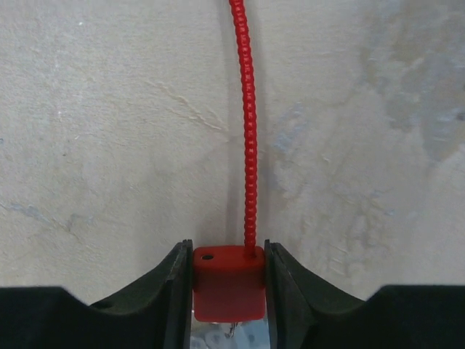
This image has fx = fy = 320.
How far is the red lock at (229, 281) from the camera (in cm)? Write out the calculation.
True size ~ 3.4 cm
Opposite edges: (229, 246), (229, 322)
Size in the image = 322 - 246 = 76 px
Depth = focal length * true size / size in the image = 320 * 3.4 / 76 = 14.3 cm
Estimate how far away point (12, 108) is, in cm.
13.9
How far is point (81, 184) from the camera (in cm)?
15.3
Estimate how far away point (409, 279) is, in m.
0.18
